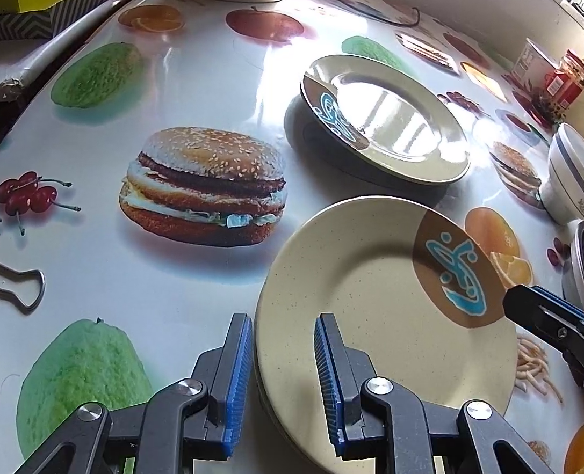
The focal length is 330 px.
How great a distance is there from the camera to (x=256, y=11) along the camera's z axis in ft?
1.005

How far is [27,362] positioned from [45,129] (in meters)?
0.153

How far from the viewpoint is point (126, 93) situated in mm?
201

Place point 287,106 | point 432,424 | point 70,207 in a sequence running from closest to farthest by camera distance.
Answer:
point 432,424
point 70,207
point 287,106

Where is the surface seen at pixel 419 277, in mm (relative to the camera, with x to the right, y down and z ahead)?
(69, 22, 168)

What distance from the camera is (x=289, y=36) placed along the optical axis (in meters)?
0.287

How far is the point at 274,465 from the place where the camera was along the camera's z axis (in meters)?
0.120

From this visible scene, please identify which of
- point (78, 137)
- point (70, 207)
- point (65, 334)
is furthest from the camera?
point (78, 137)

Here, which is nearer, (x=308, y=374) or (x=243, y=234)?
(x=308, y=374)

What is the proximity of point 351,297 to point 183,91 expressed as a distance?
0.592 feet

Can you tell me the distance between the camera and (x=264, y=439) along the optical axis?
0.125m

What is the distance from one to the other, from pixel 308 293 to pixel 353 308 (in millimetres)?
26

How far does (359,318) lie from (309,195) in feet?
0.260

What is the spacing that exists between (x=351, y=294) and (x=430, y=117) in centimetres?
19.2

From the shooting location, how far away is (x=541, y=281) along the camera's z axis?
21.8 centimetres

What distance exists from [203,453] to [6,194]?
188mm

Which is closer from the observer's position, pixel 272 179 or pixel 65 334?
pixel 65 334

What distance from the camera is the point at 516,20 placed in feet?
1.535

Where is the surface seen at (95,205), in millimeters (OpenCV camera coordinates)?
(-107, -18, 157)

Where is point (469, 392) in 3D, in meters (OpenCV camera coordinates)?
(0.093, 0.081, 0.140)

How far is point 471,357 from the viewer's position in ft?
0.495

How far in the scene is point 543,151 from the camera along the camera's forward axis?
1.116 feet
